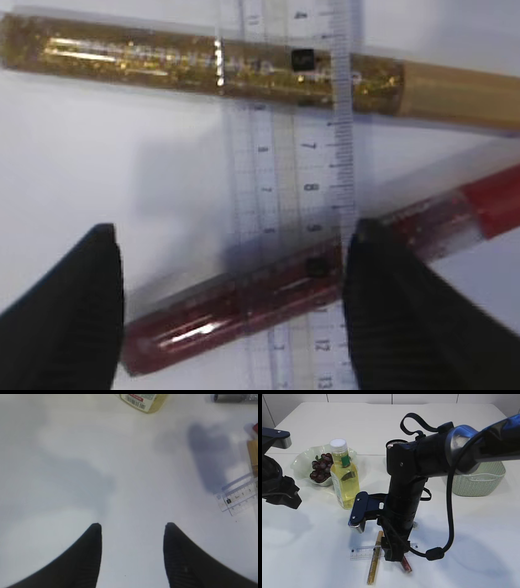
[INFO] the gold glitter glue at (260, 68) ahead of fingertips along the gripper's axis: 3.4 cm
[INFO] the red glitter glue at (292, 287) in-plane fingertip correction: Right by 1.5 cm; down by 2.8 cm
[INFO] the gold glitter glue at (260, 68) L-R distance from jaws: Right by 0.7 cm
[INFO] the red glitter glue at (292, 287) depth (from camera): 14.9 cm
